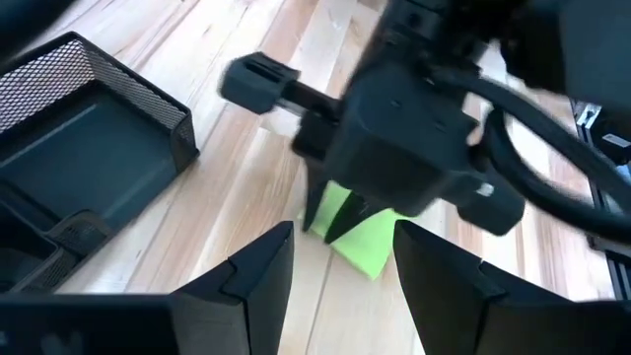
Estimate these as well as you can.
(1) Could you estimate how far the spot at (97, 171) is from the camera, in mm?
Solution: About 224mm.
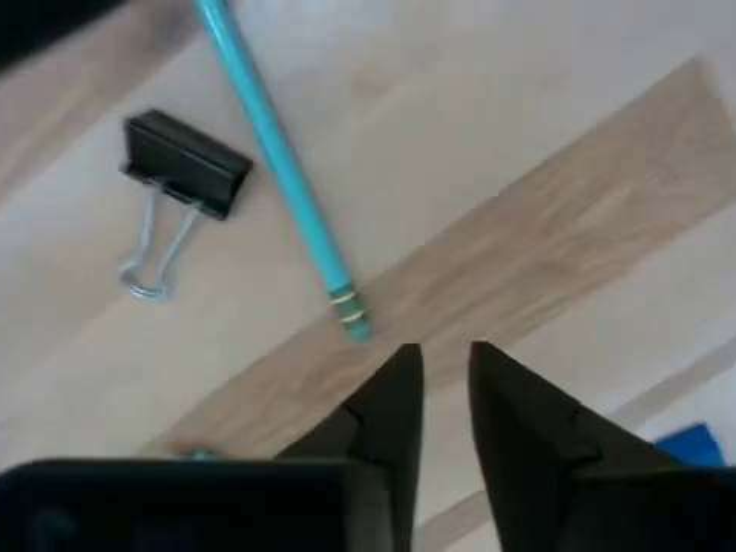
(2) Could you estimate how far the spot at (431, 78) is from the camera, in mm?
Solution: About 143mm.
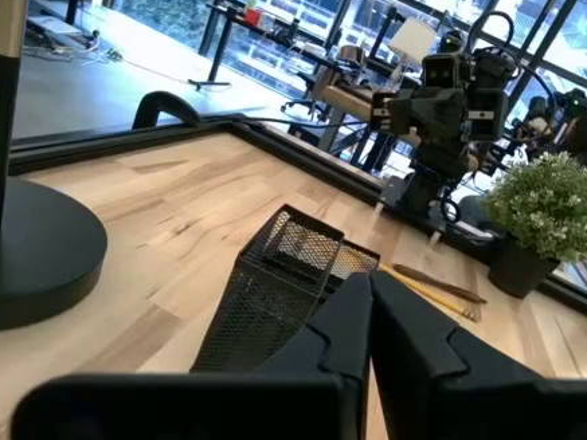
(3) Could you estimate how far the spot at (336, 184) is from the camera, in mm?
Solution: About 771mm.
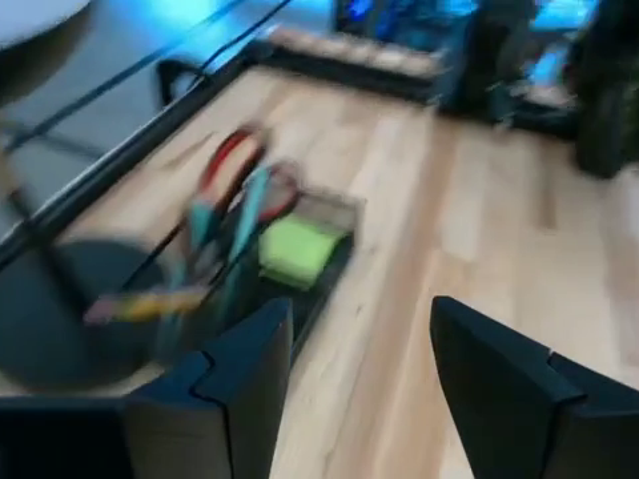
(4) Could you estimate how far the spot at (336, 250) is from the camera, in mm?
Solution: About 448mm.
